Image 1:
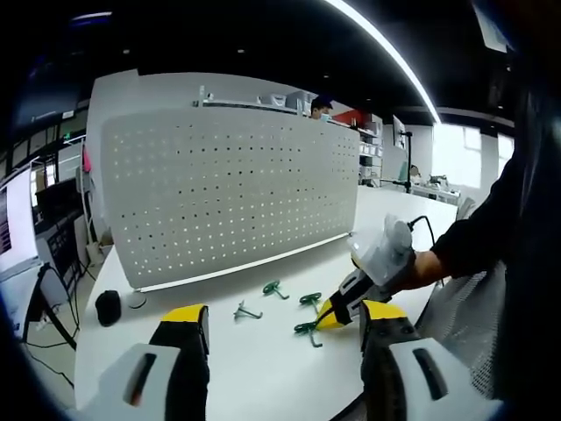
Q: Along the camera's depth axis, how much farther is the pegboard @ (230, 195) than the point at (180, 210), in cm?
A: 5.1
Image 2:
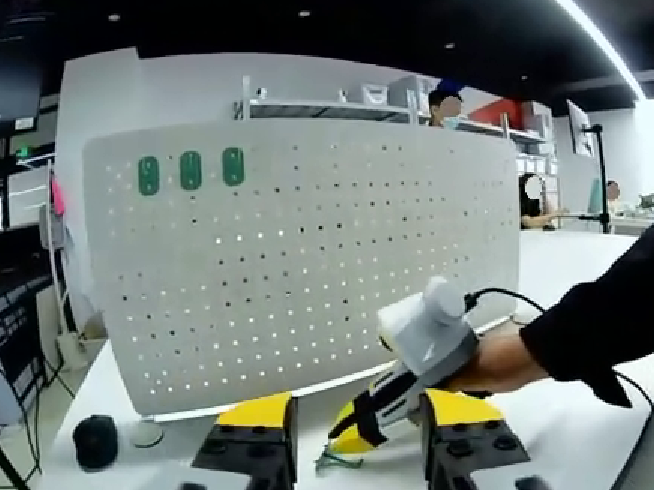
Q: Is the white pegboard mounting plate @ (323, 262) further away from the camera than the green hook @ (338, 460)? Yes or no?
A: yes
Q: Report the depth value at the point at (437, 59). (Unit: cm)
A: 307.7
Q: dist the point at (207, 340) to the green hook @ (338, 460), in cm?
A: 20.7
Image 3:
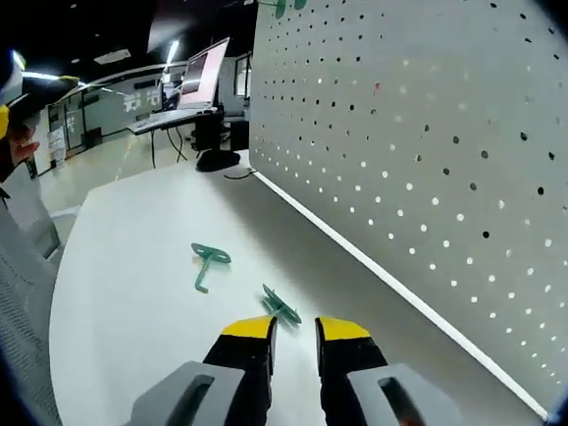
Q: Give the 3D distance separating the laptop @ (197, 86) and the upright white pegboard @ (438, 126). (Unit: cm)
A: 74.8
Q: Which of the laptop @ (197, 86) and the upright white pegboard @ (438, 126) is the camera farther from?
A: laptop
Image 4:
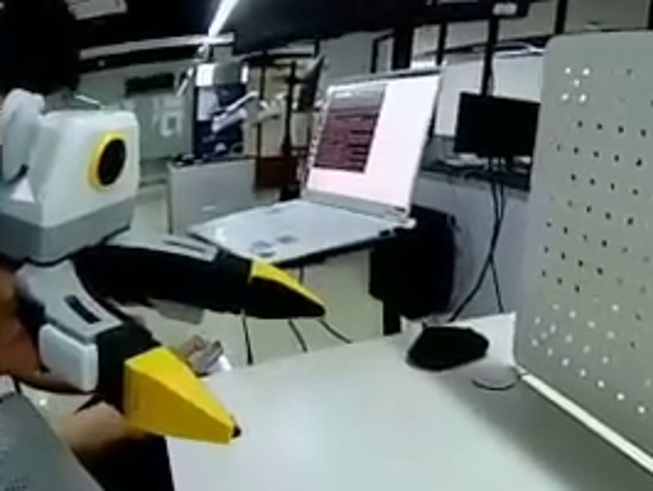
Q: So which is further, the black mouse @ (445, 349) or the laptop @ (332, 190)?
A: laptop
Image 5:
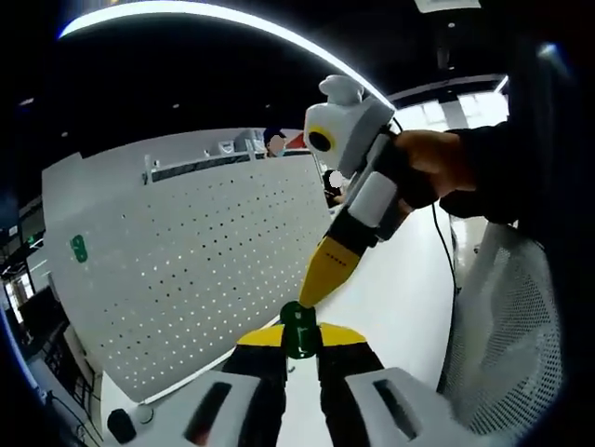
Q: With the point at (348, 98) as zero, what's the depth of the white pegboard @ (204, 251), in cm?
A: 20.5
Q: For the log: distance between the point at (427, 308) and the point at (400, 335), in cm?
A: 8.5
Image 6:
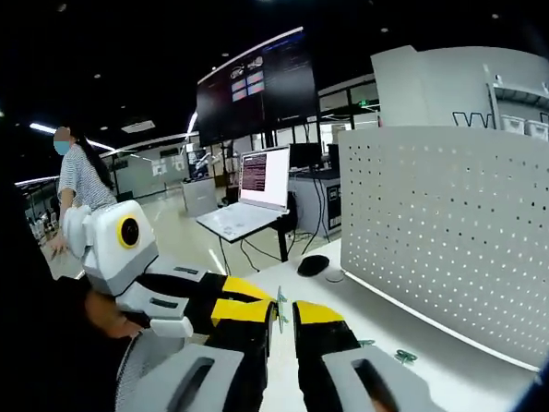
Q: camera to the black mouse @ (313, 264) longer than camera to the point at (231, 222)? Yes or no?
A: no
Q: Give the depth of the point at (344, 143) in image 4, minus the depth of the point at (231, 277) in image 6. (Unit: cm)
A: 78.7
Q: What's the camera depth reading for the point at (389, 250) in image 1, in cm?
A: 17.2
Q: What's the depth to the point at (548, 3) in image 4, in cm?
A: 427.7
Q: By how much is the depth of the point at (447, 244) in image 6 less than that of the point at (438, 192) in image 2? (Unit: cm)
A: 23.6
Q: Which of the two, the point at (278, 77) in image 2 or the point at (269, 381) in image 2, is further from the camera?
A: point at (278, 77) in image 2
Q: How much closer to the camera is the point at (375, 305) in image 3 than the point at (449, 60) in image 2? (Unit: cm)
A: 295.1
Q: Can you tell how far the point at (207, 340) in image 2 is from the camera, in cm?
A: 36.0
